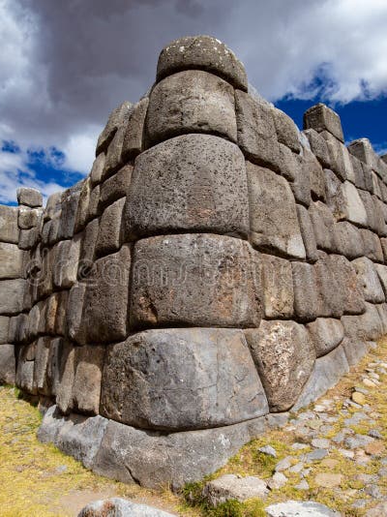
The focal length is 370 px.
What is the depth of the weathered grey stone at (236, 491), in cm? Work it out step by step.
Edge pixels: (202, 493), (267, 485)
Actual size ≈ 35.4 cm
Apparent size = √((267 - 202)² + (493 - 485)²) = 65 px
Distance = focal length × actual size / apparent size = 370 × 35.4 / 65 = 201.5 cm
